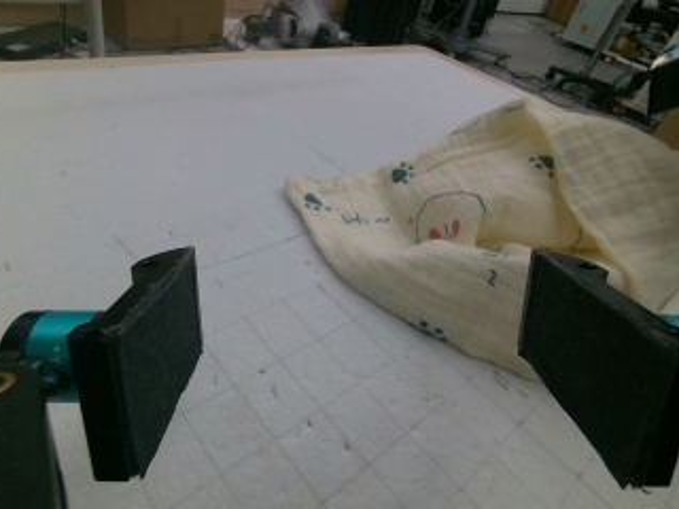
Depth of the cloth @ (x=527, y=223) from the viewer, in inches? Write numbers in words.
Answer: Nine inches
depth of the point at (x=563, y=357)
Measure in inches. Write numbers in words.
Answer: Three inches
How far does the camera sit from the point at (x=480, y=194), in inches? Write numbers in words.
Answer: Nine inches
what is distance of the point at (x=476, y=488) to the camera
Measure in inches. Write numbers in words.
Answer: Six inches
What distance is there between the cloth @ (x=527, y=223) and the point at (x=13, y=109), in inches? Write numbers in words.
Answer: Twelve inches
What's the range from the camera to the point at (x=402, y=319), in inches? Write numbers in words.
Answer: Eight inches
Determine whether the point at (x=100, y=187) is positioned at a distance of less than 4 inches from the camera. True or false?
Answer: False
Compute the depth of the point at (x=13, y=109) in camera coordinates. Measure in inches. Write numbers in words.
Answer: Ten inches
